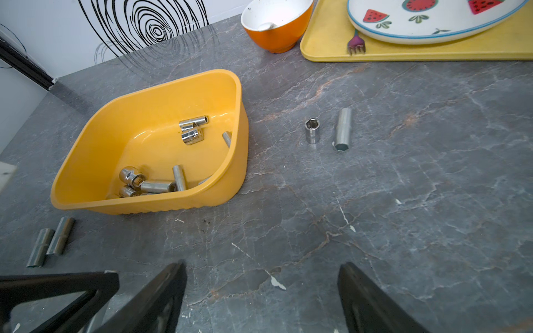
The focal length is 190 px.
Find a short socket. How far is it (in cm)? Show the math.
Position in the image: (311, 131)
Endpoints: (312, 118), (312, 143)
Size in the image = 143 - 118 = 25 px
Actual size ≈ 2.8 cm
Depth = focal length × actual size / size in the image = 190 × 2.8 / 25 = 21.3 cm
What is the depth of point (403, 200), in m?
0.174
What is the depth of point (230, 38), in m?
0.402
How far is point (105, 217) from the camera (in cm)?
27.0
